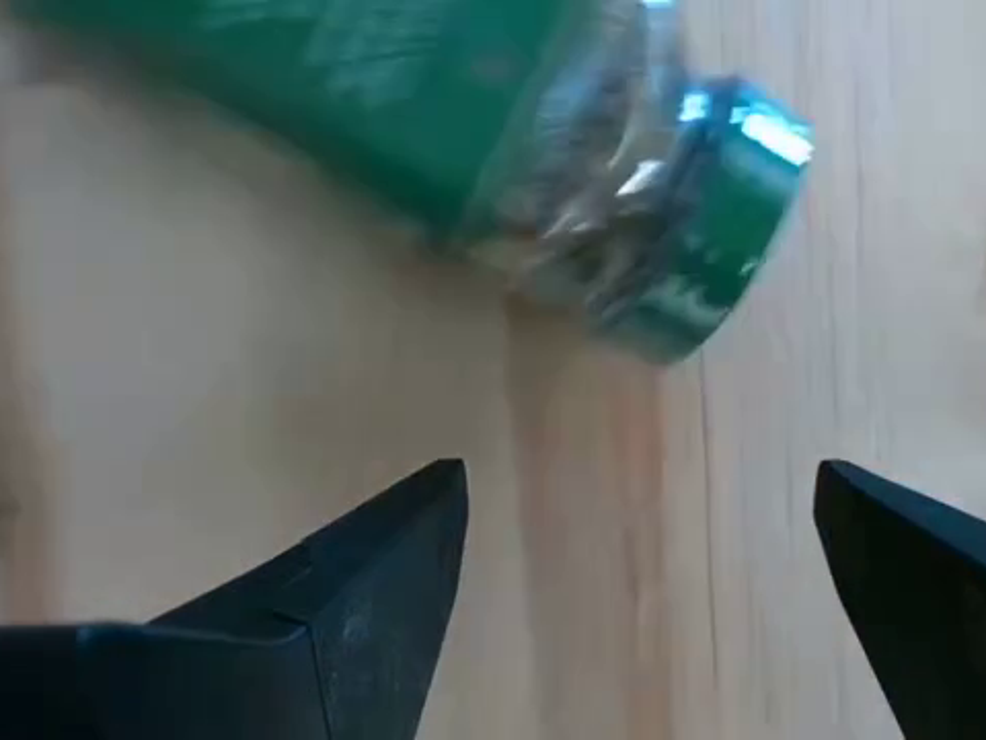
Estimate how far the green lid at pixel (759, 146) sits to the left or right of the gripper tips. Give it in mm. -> 14 millimetres to the right
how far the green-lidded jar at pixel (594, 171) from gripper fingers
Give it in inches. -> 2.0 inches
